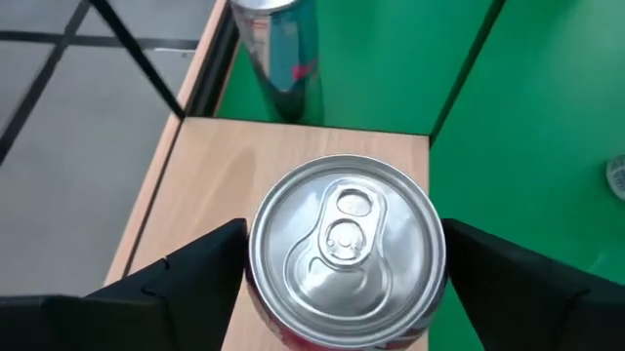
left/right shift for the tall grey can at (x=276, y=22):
3.4 cm to the left.
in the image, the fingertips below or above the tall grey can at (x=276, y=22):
Below.
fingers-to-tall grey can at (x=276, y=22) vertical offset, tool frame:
8.0 cm up.
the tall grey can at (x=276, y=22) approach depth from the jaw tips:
11.8 cm.
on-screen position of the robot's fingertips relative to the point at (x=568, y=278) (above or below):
Above.
